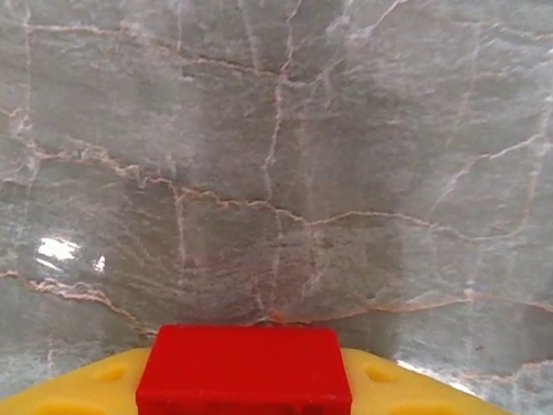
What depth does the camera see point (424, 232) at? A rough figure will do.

9 centimetres

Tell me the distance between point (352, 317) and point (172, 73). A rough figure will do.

6 centimetres

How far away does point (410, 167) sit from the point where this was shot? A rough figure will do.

9 centimetres

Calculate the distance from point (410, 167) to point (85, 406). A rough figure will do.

6 centimetres

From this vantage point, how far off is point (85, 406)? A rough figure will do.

7 centimetres

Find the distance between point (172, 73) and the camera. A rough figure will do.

8 centimetres

